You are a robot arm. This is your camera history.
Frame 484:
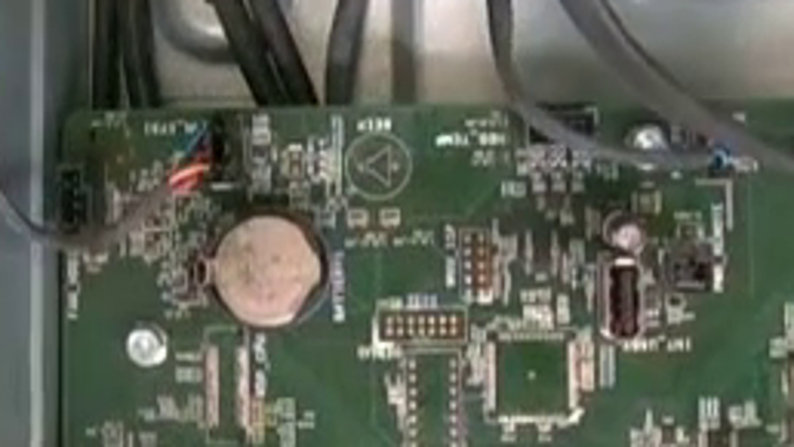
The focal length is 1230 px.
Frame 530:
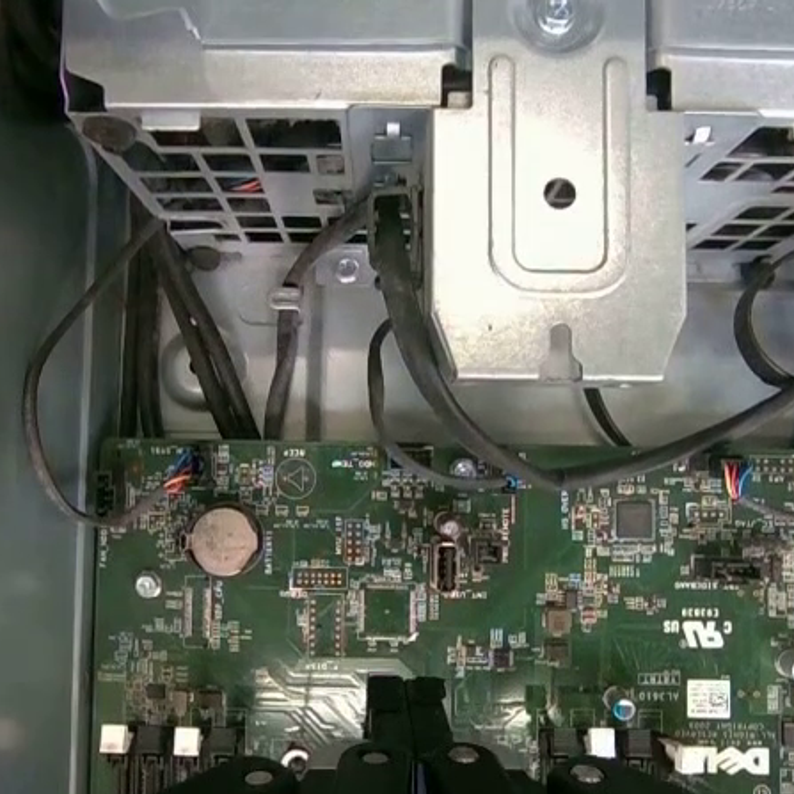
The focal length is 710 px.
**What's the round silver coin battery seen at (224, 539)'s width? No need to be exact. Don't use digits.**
two centimetres

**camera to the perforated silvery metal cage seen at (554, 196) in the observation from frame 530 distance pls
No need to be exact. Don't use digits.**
thirteen centimetres

